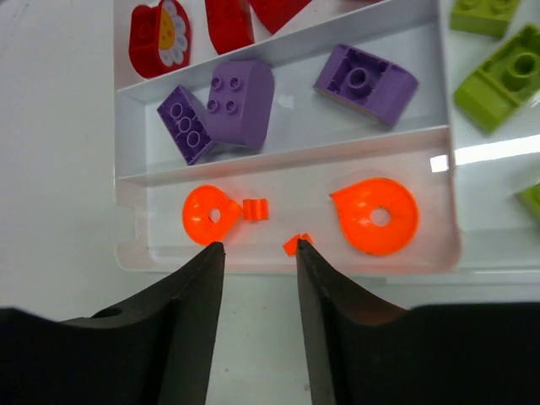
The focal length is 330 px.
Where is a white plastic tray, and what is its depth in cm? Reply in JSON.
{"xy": [406, 31], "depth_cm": 21.6}
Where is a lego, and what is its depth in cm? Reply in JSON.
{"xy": [360, 80], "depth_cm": 21.5}
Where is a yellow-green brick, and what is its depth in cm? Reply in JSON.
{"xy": [486, 17], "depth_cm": 18.2}
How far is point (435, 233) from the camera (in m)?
0.206
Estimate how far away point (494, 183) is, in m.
0.195
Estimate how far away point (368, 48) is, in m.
0.227
